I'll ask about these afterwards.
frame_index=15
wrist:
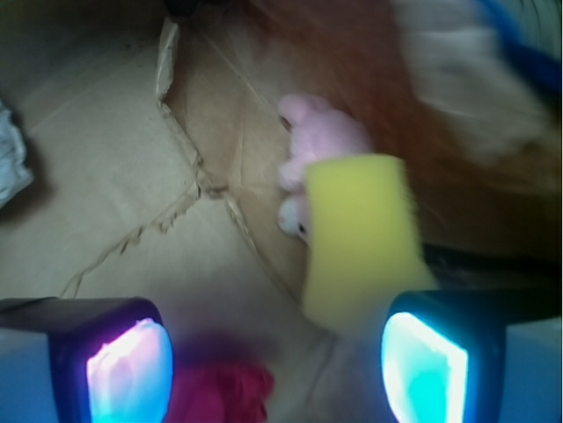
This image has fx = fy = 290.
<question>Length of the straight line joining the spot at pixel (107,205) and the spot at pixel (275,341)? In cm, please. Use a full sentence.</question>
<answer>A straight line from the spot at pixel (107,205) to the spot at pixel (275,341) would be 9.4 cm long.</answer>
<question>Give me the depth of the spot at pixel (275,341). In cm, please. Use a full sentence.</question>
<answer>The depth of the spot at pixel (275,341) is 13.1 cm.</answer>
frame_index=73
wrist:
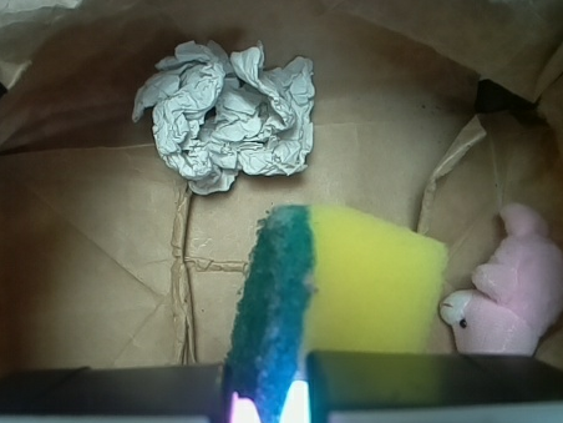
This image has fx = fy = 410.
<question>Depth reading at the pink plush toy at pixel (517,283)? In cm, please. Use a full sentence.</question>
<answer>The distance from the camera to the pink plush toy at pixel (517,283) is 18.4 cm.</answer>
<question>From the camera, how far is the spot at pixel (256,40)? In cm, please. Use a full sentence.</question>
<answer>The spot at pixel (256,40) appears at a camera distance of 17.8 cm.</answer>
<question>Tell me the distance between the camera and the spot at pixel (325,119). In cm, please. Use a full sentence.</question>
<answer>The spot at pixel (325,119) lies at roughly 20.3 cm from the camera.</answer>
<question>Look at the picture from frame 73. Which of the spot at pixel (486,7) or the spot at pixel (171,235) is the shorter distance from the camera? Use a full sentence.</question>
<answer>When the spot at pixel (486,7) and the spot at pixel (171,235) are compared by distance to the camera, the closer is the spot at pixel (486,7).</answer>
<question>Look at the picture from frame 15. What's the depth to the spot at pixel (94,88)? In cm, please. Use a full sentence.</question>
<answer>The distance between the lens and the spot at pixel (94,88) is 12.3 cm.</answer>
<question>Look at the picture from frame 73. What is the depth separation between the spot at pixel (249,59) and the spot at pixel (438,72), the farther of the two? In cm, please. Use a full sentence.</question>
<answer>The spot at pixel (438,72) sits deeper in the scene than the spot at pixel (249,59), by 5.3 cm.</answer>
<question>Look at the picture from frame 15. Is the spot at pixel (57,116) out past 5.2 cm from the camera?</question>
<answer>yep</answer>
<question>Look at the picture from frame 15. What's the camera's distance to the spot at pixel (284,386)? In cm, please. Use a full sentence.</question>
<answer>Seen from the camera, the spot at pixel (284,386) lies at a depth of 13.0 cm.</answer>
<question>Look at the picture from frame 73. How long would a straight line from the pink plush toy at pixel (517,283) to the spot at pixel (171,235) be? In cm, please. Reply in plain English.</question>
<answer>Straight-line distance, the pink plush toy at pixel (517,283) to the spot at pixel (171,235): 15.7 cm.</answer>
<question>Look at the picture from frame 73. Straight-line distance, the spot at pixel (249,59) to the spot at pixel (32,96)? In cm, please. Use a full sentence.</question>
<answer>The distance of the spot at pixel (249,59) from the spot at pixel (32,96) is about 9.1 cm.</answer>
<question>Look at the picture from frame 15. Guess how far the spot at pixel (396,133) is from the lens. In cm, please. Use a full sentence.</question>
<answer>The photo places the spot at pixel (396,133) at a depth of 12.8 cm.</answer>
